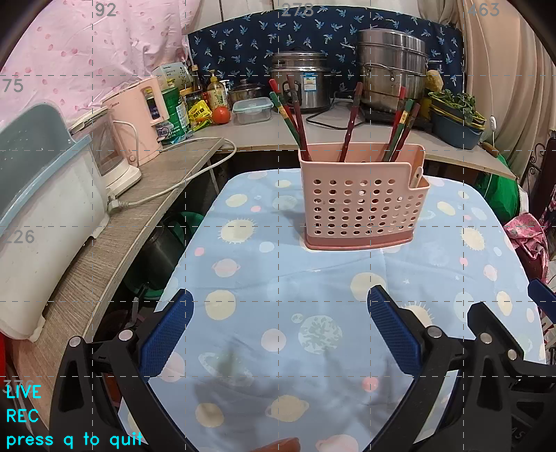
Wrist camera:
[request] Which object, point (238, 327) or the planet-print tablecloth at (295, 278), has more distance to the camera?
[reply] The planet-print tablecloth at (295, 278).
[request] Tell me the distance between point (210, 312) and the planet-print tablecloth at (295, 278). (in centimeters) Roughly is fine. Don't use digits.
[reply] Thirteen centimetres.
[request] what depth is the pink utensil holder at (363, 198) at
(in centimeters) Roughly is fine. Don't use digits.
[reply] Twenty-five centimetres.
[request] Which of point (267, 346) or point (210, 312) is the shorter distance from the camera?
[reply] Point (267, 346).
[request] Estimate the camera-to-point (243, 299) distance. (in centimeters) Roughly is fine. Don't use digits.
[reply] Twenty-seven centimetres.
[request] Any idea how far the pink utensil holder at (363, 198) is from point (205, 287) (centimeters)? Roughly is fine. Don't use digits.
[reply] Twenty-five centimetres.
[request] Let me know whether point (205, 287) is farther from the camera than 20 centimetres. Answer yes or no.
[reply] Yes.
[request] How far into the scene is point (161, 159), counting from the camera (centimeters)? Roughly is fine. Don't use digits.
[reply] Fifty-two centimetres.
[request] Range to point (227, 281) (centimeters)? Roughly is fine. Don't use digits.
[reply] Thirty centimetres.
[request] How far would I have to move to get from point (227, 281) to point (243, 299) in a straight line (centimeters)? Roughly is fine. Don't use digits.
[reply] Four centimetres.
